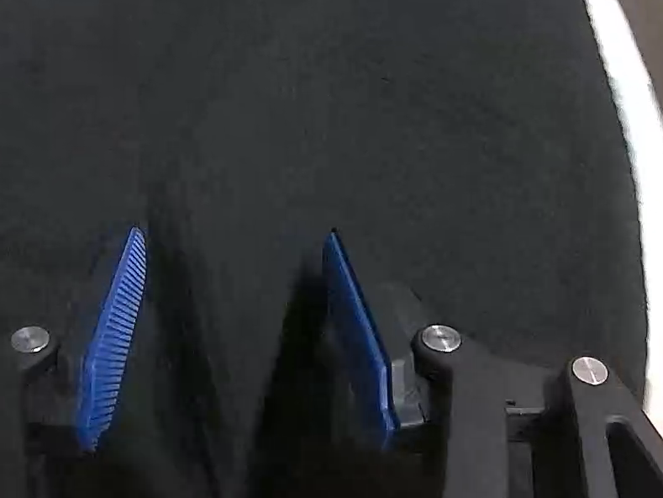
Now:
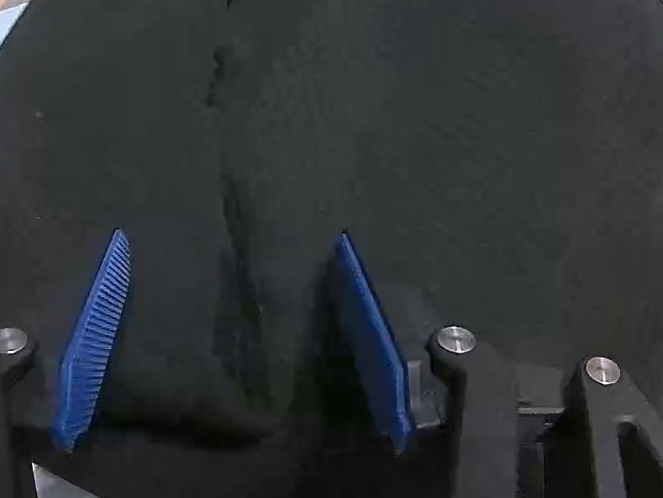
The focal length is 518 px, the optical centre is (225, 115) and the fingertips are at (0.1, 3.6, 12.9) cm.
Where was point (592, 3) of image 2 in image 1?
[546, 70]
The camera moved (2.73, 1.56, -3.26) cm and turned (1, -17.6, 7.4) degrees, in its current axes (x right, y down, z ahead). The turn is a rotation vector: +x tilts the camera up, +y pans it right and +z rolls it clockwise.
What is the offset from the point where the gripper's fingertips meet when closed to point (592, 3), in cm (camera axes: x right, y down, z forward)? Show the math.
Match in image 1: (546, 70)
Lens distortion: too large to triangulate
Depth ≈ 16.1 cm
Right of the camera ≈ 14.3 cm
Down from the camera ≈ -4.3 cm
Offset = (right, down, depth) - fingertips = (14.3, -4.3, 16.1) - (0.1, 3.6, 12.9) = (14.2, -7.9, 3.2) cm
Would closing now pinch that exact spot? no
